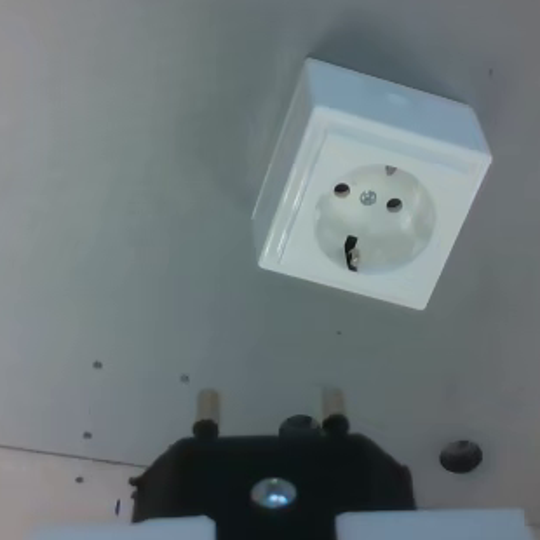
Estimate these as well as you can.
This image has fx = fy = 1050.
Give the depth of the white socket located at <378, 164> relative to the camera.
I'd say 0.333 m.
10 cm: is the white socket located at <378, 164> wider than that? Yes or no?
No.
